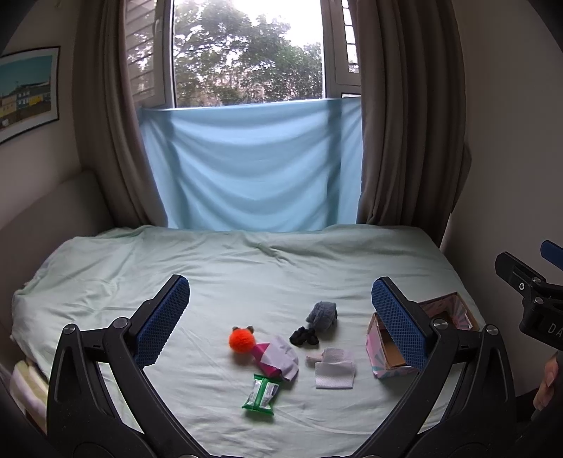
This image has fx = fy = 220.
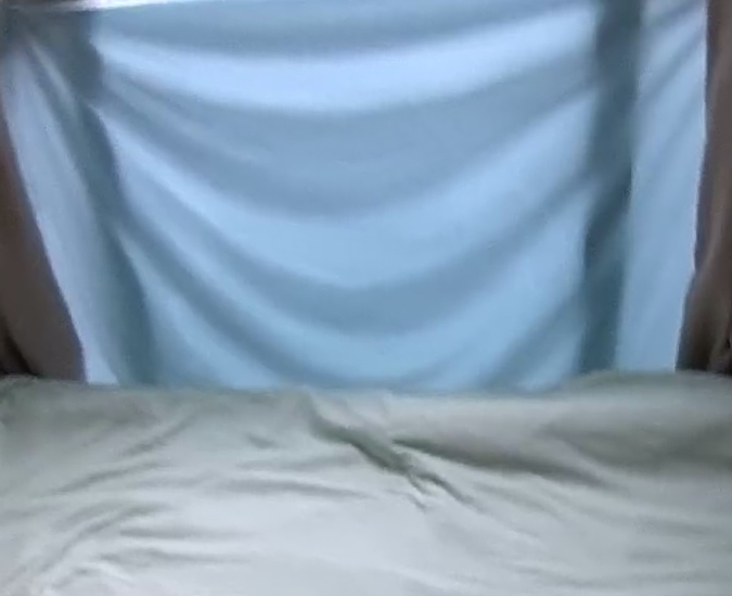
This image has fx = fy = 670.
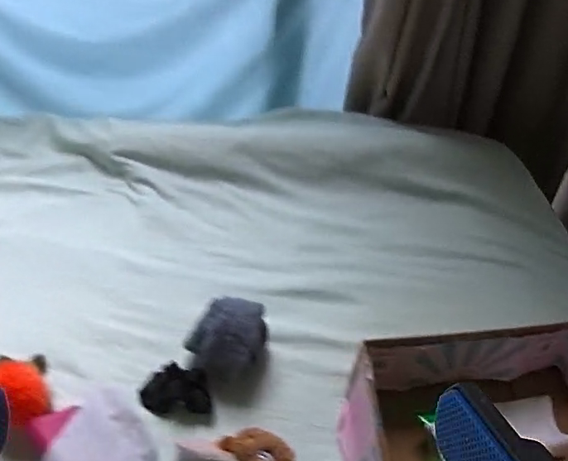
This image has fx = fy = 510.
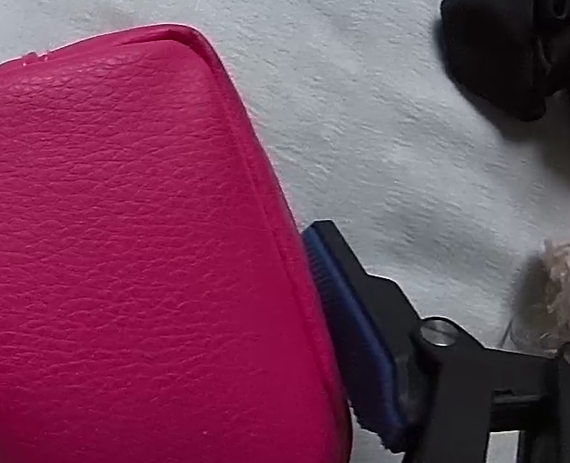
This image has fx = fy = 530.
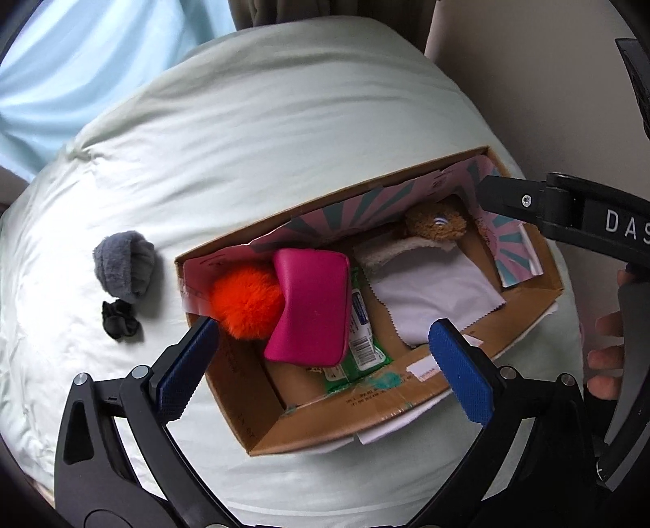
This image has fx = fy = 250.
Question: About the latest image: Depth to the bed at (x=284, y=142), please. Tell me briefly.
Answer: It's about 32.1 cm away.

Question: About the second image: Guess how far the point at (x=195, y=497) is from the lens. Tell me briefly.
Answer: Depth: 85.0 cm.

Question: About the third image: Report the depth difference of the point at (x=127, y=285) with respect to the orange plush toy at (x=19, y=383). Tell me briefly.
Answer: The point at (x=127, y=285) is 19.4 cm farther back.

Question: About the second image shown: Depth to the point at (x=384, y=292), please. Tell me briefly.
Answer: About 119.6 cm.

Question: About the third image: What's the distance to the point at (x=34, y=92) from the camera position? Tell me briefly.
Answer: Somewhere near 108.7 cm.

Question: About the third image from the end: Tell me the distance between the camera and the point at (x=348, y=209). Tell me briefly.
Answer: It's 79.2 cm away.

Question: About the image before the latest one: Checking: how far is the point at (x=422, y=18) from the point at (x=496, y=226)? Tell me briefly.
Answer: Around 5.8 cm, point to point.

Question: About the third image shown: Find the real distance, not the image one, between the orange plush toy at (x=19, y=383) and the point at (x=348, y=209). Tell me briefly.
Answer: Estimated: 53.5 cm.

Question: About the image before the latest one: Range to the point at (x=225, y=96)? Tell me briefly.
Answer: It's roughly 8.7 cm from the lens.

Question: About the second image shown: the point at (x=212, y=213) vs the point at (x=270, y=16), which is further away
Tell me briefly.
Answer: I think the point at (x=212, y=213).

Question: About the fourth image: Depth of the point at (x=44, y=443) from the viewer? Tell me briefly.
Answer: It's roughly 7.1 cm from the lens.

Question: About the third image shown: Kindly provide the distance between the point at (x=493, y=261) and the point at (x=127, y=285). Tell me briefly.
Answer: roughly 54.0 cm

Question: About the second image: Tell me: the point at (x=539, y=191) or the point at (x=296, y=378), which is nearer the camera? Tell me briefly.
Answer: Looks like the point at (x=539, y=191).

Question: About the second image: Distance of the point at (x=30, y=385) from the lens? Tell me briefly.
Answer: 114.0 cm.

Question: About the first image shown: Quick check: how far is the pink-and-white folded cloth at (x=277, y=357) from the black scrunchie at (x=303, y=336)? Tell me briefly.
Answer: The distance is about 10.2 cm.

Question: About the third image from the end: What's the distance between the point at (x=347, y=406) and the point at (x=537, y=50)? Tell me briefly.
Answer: Roughly 83.2 cm in a straight line.

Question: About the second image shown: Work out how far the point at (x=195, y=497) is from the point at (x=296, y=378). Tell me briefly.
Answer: It comes to 47.4 cm.

